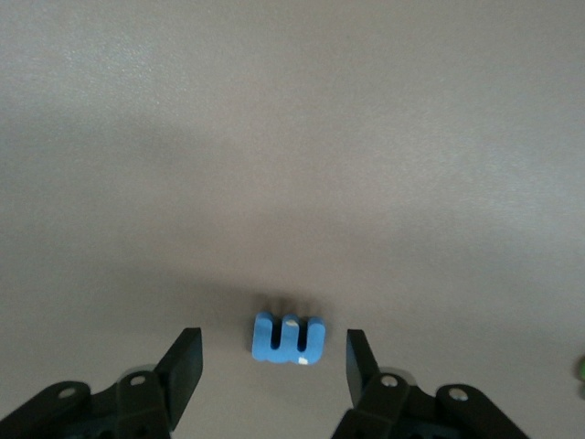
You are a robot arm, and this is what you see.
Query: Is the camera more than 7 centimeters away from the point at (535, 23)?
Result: yes
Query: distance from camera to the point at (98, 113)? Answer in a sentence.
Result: I'd say 16.4 centimeters.
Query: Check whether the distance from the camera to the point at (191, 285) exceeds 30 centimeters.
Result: no
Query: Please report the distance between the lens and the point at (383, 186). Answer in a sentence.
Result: The depth is 17.4 centimeters.
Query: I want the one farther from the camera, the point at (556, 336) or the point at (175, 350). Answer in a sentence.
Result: The farther one is the point at (556, 336).
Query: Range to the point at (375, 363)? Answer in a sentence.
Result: I'd estimate 12.7 centimeters.
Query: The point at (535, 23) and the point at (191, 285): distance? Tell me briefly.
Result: Looks like 20.6 centimeters.
